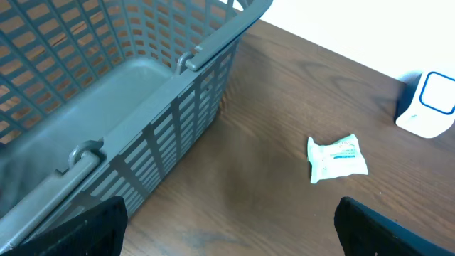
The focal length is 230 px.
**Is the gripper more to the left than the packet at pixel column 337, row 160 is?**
yes

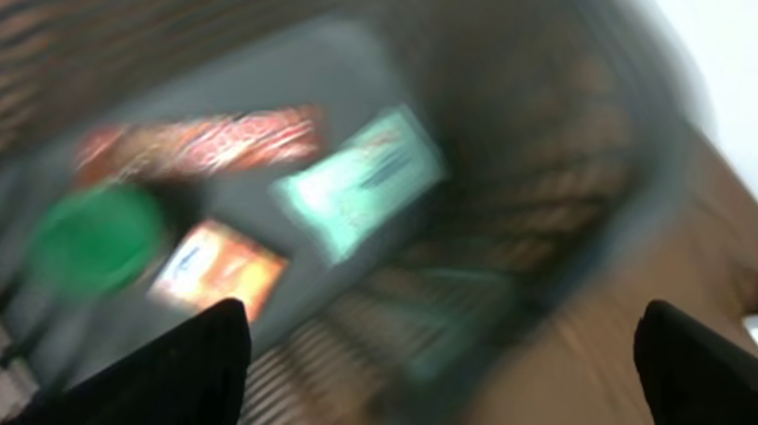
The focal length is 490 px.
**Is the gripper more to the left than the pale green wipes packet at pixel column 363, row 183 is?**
no

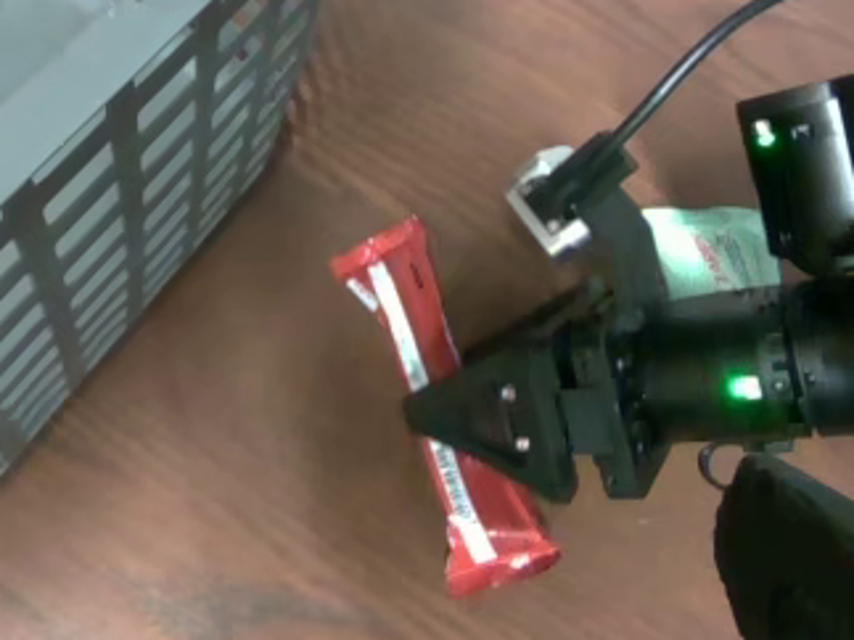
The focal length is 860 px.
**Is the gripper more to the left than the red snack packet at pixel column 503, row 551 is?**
yes

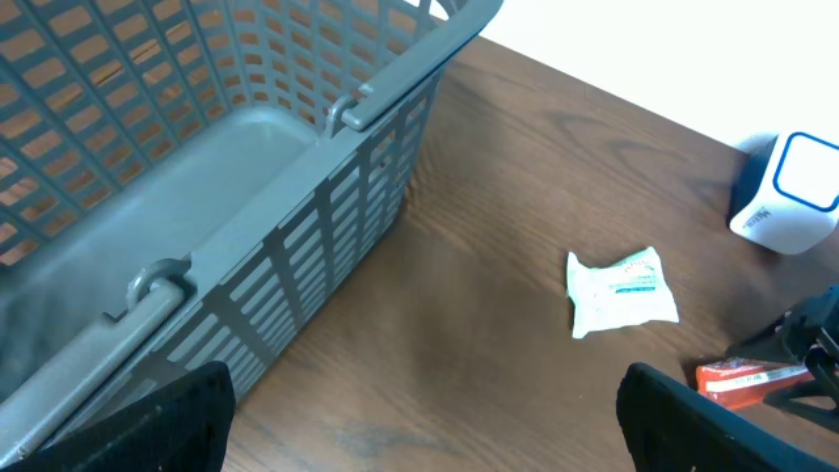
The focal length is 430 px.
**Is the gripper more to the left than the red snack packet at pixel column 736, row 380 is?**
yes

